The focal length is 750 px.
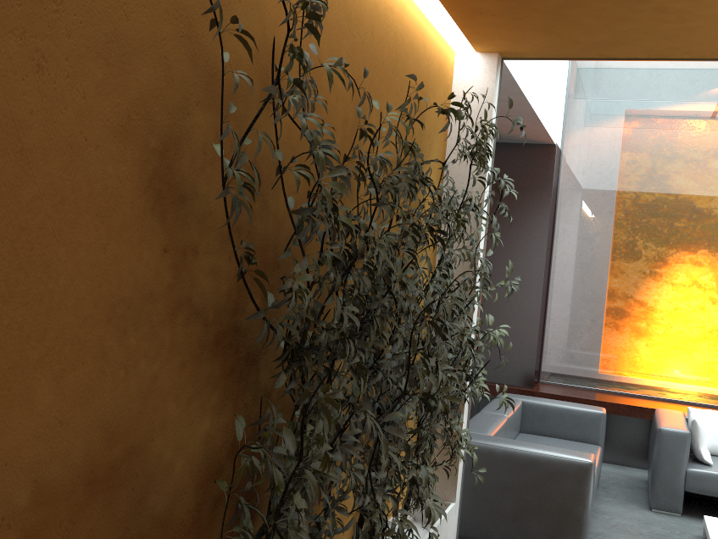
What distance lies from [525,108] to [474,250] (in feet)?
6.22

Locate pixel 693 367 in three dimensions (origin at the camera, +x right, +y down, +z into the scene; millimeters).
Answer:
(3268, 955, 7239)

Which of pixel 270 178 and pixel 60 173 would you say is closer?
pixel 60 173

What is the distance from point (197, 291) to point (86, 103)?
0.62 meters

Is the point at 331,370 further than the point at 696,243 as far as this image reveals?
No

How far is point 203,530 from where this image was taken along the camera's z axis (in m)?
2.19

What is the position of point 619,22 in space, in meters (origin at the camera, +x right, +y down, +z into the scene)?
(1.24, -1.18, 3.55)

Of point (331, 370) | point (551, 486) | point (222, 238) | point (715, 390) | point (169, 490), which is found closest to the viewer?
point (169, 490)

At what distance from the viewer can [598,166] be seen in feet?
24.8

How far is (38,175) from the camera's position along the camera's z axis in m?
1.48

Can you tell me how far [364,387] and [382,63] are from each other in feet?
5.76

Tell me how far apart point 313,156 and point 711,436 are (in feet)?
16.5

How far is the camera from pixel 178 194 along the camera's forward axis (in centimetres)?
192

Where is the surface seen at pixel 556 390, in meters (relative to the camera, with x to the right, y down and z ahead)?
(1.96, 1.20, 7.38)

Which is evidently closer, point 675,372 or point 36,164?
point 36,164

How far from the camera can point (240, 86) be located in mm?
2150

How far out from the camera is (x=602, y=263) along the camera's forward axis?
7545 mm

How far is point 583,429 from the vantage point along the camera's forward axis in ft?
20.3

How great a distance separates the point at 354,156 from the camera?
2237 mm

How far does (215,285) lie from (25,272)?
70 cm

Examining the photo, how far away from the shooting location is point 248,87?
7.20ft

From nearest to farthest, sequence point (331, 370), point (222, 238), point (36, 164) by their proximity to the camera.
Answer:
point (36, 164) < point (222, 238) < point (331, 370)

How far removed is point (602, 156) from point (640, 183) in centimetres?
47
